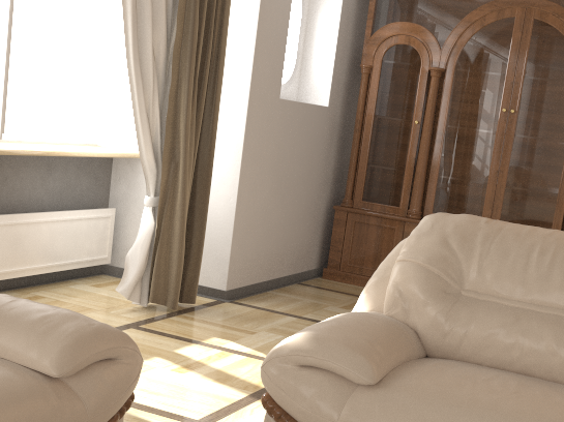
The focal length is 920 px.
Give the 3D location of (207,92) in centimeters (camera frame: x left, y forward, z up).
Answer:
(41, 524, 66)

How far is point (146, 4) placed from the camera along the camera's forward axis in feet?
15.3

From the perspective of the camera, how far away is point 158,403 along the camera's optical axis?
3.52 meters

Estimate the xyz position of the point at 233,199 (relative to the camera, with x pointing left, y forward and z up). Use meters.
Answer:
(0.29, 5.52, 0.07)

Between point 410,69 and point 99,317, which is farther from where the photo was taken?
point 410,69

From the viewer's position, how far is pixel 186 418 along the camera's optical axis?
11.1 ft

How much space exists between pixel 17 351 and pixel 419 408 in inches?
41.7

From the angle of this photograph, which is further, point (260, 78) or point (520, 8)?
point (520, 8)

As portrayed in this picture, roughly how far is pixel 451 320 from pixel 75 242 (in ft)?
10.2

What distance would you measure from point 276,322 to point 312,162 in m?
1.61

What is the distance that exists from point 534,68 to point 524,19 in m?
0.34

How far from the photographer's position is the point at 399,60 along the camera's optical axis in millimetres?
6546

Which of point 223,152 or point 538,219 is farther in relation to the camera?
point 538,219

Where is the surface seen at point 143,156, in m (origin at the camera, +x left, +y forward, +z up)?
(0.73, 4.93, 0.28)

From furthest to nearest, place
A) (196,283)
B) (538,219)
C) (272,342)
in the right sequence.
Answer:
(538,219), (196,283), (272,342)

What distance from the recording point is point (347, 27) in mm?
6616

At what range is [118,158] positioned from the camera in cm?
585

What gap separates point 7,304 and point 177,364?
5.54 ft

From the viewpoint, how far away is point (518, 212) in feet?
20.4

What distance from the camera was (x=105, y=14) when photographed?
18.8 ft

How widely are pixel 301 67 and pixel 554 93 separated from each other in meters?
1.76

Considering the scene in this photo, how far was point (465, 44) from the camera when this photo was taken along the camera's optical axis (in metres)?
6.34

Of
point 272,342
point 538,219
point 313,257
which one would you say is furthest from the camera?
point 313,257
